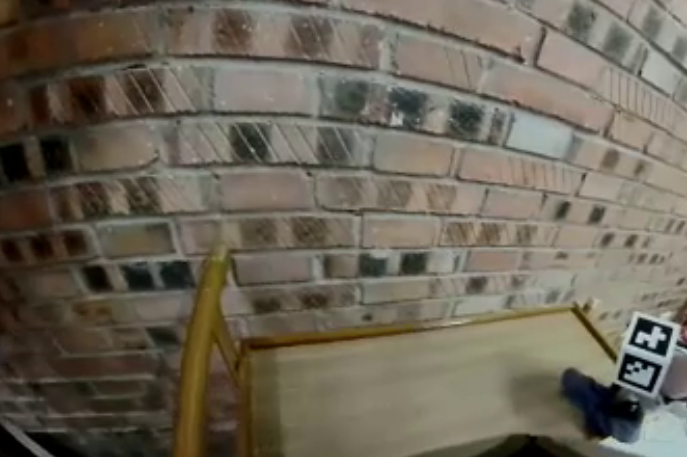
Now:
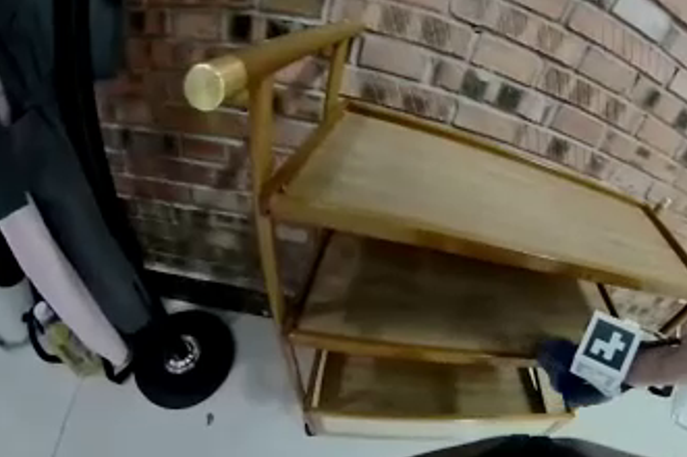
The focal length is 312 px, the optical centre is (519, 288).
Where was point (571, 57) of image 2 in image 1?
[470, 205]
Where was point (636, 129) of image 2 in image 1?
[551, 241]
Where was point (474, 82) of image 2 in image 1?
[371, 262]
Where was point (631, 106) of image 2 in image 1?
[543, 224]
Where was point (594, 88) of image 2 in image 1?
[501, 224]
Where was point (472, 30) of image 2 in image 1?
[351, 215]
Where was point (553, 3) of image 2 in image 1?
[436, 158]
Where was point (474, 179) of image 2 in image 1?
[409, 396]
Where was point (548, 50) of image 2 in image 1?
[443, 208]
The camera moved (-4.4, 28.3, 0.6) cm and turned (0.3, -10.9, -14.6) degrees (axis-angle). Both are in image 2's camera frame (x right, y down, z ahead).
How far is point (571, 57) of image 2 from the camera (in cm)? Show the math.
Match in image 1: (470, 205)
Lens distortion: too large to triangulate
Estimated depth ≈ 48.3 cm
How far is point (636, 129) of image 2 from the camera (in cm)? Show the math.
Match in image 1: (551, 241)
Lens distortion: too large to triangulate
Estimated depth ≈ 60.9 cm
